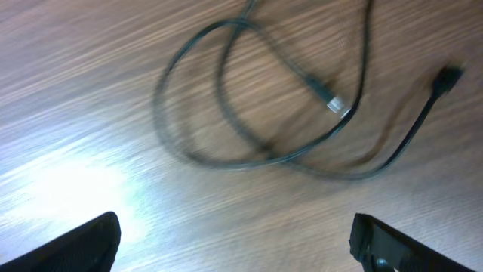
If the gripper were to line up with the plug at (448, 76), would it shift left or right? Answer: right
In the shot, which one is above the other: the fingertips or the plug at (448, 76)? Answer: the plug at (448, 76)
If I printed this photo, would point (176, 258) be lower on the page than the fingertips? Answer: yes
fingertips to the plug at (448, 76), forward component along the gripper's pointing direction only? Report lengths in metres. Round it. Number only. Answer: 0.08
